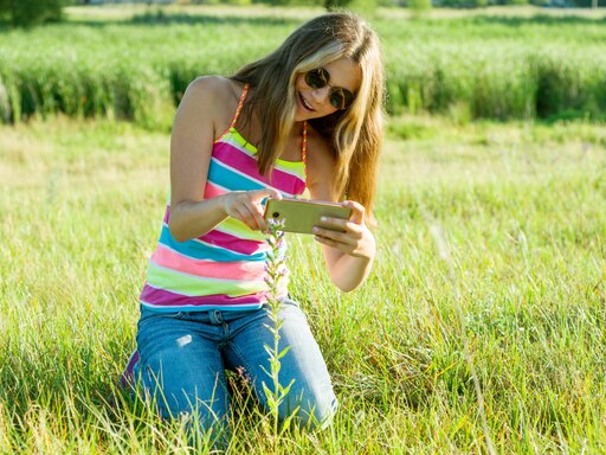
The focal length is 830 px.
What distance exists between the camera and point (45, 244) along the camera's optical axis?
4.16m

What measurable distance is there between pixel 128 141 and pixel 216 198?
24.4 ft

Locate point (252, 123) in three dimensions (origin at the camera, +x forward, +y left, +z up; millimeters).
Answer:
(2638, 159, 328)

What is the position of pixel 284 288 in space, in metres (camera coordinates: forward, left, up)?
(2.65, 0.06, -0.19)

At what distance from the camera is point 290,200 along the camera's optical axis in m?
2.18

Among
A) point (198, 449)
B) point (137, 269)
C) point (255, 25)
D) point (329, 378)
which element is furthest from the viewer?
point (255, 25)

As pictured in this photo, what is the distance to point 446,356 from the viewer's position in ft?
8.36

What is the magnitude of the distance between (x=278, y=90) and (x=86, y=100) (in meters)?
9.21

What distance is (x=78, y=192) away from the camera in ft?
20.5

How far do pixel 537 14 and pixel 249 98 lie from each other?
3887 centimetres

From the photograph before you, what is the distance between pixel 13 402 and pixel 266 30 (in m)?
24.7

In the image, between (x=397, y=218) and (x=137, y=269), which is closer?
(x=137, y=269)

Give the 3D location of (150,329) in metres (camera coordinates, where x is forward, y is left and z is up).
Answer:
(2.47, 0.45, -0.30)

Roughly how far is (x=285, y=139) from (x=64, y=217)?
2581 mm

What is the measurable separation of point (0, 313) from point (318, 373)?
1135mm

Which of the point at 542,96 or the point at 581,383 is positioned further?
the point at 542,96

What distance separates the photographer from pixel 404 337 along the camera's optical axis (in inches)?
107

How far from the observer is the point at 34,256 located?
3.80 metres

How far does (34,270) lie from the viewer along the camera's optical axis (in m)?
3.54

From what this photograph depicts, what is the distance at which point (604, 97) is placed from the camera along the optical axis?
1220 cm

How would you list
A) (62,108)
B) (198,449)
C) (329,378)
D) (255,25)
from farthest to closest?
(255,25)
(62,108)
(329,378)
(198,449)

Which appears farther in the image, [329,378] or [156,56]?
[156,56]

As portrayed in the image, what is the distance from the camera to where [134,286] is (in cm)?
335
